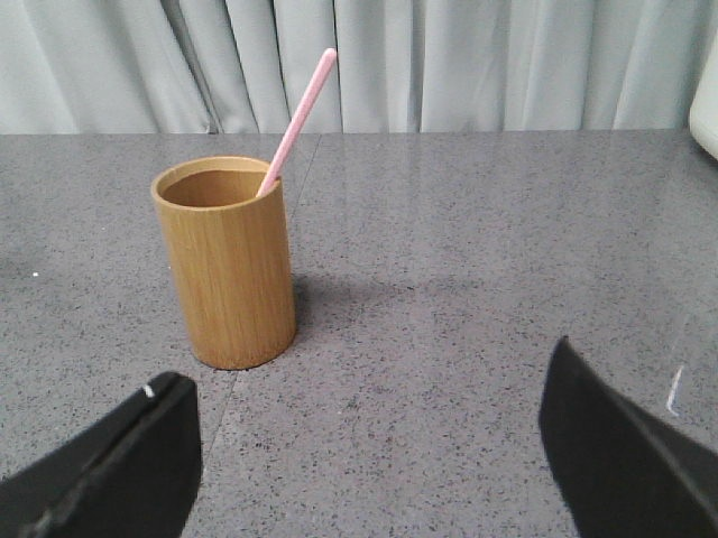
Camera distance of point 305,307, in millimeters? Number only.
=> 453
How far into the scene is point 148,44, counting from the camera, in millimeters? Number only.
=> 739
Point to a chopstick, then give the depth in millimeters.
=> 297,122, 335 mm
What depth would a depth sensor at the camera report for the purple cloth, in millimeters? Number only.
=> no purple cloth in this image
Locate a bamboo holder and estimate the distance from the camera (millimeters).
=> 227,263, 346 mm
